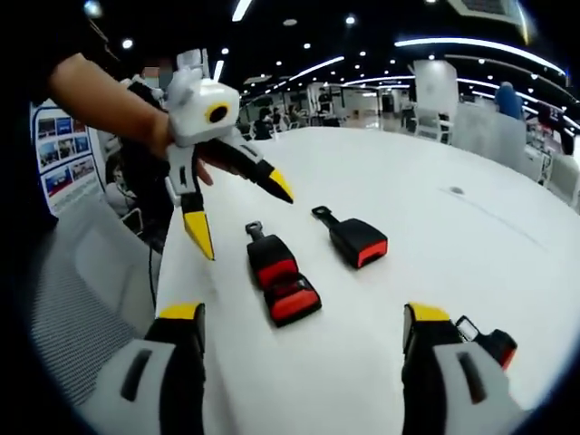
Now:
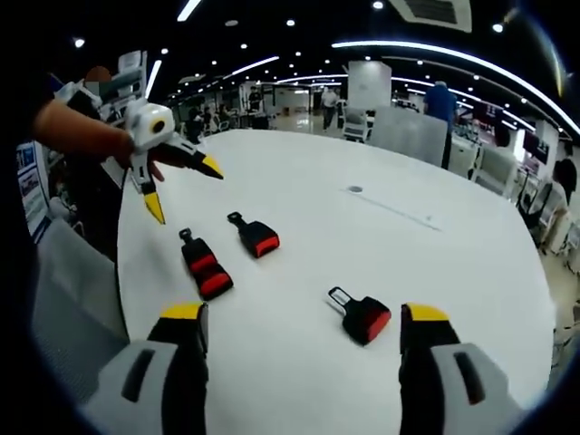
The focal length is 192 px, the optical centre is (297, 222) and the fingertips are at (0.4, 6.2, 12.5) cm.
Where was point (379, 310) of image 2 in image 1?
[509, 347]
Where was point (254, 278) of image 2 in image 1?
[352, 296]
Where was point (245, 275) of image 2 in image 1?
[339, 291]
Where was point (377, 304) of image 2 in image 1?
[507, 340]
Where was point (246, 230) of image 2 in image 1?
[340, 230]
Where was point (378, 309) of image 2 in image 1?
[508, 346]
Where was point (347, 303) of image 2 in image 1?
[476, 338]
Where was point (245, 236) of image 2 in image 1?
[340, 238]
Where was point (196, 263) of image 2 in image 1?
[266, 269]
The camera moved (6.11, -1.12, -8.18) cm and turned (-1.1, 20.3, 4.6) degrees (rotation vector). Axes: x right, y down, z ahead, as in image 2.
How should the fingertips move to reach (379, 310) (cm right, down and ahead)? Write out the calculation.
In image 1: (509, 347)
Lens distortion: too large to triangulate
Estimated depth ≈ 19.4 cm
Right of the camera ≈ 9.7 cm
Down from the camera ≈ 10.4 cm
From the fingertips = (right, down, depth) − fingertips = (9.7, 10.4, 19.4) − (0.4, 6.2, 12.5) = (9.3, 4.2, 6.9) cm
Between the fingers? no
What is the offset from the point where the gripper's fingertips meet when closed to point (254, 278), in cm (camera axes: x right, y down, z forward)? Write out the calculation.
In image 1: (352, 296)
Lens distortion: too large to triangulate
Estimated depth ≈ 27.6 cm
Right of the camera ≈ -6.5 cm
Down from the camera ≈ 8.5 cm
From the fingertips = (right, down, depth) − fingertips = (-6.5, 8.5, 27.6) − (0.4, 6.2, 12.5) = (-6.9, 2.3, 15.1) cm
Between the fingers? no
